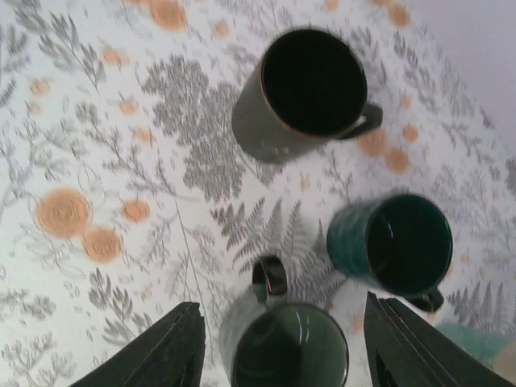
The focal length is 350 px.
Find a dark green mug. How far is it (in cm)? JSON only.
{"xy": [389, 235], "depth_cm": 36.3}
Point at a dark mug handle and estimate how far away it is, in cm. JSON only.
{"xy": [372, 112], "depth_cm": 27.8}
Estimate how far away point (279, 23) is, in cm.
36.0
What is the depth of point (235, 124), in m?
0.321
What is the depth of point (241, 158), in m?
0.336
